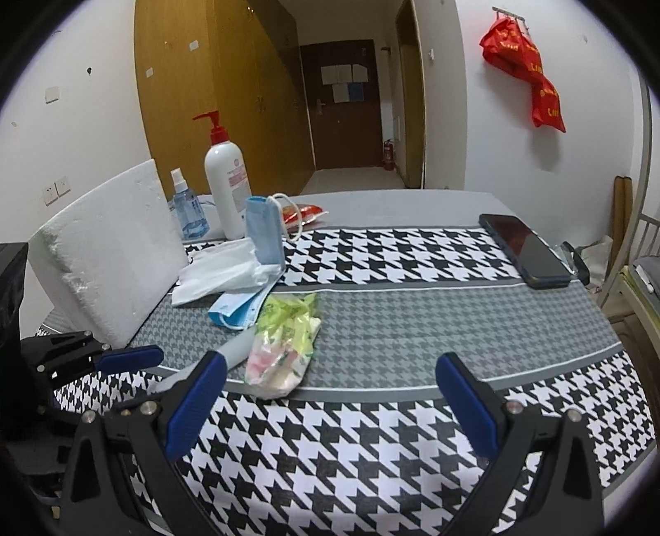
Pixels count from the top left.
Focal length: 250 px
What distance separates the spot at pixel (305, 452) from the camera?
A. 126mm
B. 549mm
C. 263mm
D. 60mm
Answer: A.
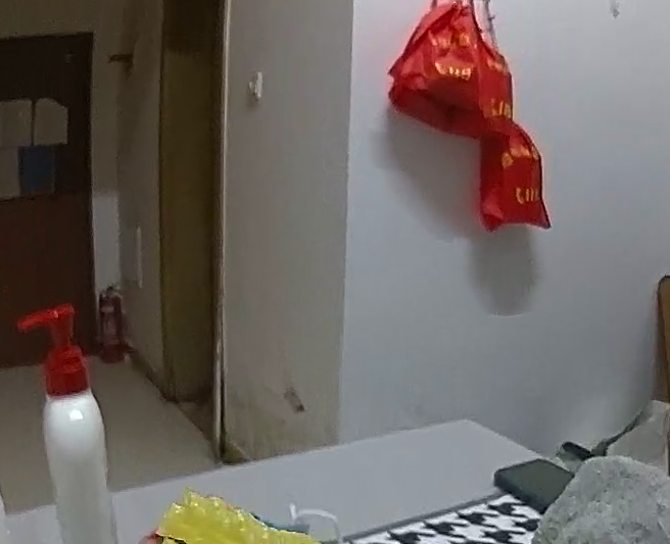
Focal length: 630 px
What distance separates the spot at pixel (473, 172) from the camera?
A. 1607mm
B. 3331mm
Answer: A.
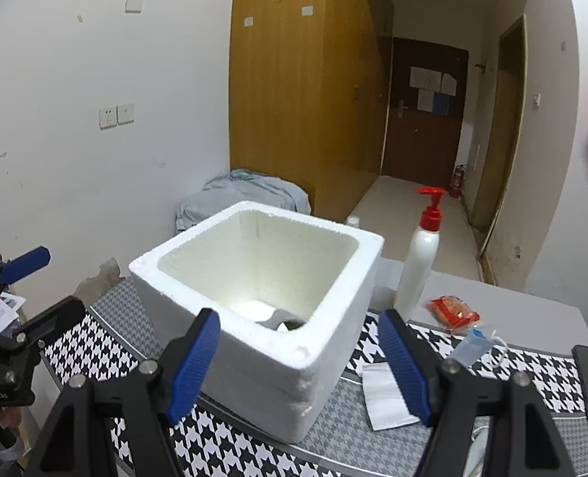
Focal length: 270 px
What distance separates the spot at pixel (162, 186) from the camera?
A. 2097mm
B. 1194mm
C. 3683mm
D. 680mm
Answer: B.
